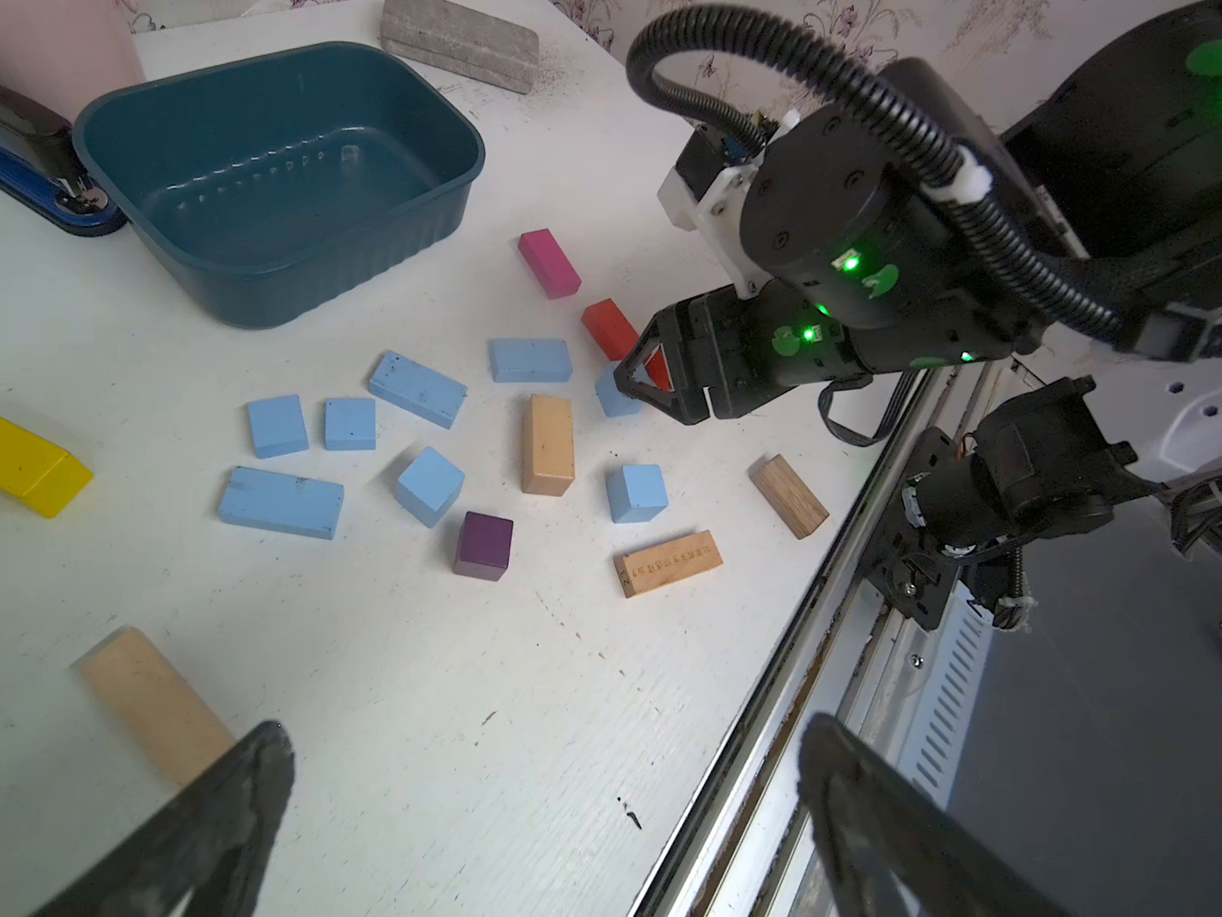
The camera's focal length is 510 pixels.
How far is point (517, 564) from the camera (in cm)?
33.5
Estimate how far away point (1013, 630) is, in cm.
42.8
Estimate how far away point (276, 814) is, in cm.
9.0
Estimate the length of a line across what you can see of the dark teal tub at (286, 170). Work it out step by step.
Real size ≈ 17.0 cm
Edges: (234, 63), (354, 285)
Size in pixels = √((354 − 234)² + (285 − 63)²) = 252 px
